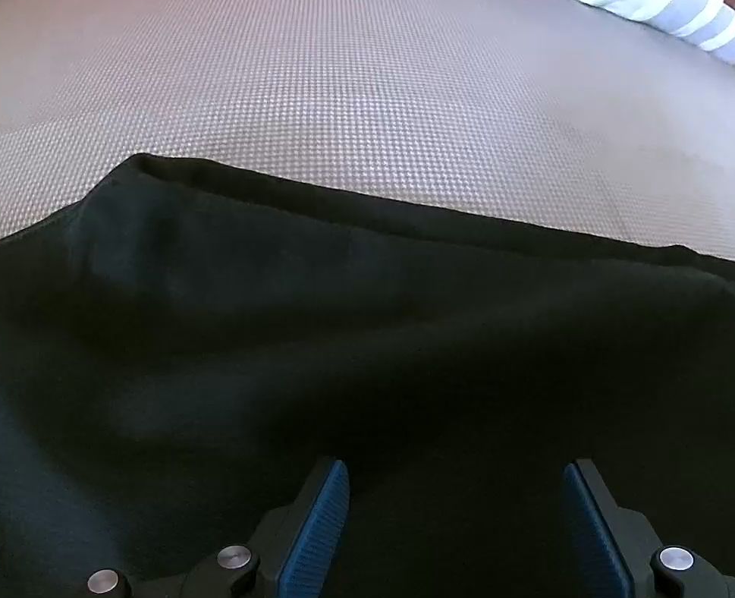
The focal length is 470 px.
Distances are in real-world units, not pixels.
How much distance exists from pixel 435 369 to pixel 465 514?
45mm

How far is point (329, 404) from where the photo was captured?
133mm

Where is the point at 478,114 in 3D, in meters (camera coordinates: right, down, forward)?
(0.054, -0.098, 0.227)

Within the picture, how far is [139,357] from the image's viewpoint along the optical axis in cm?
13.1

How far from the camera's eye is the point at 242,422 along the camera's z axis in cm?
12.7

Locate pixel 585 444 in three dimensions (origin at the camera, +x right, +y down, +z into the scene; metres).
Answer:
(0.073, 0.049, 0.140)

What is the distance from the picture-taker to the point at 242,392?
0.426ft

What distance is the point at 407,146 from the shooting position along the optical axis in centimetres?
20.4

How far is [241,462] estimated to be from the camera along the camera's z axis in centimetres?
12.3

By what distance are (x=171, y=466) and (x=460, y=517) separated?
0.086 meters

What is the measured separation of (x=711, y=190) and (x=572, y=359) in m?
0.208

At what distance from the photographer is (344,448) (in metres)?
0.131

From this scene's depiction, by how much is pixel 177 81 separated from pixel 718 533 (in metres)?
0.323

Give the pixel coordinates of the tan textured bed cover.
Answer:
(337, 73)

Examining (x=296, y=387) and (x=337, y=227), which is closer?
(x=296, y=387)

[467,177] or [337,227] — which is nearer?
[337,227]

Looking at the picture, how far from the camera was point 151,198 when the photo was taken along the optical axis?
0.468ft

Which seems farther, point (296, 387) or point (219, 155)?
point (219, 155)
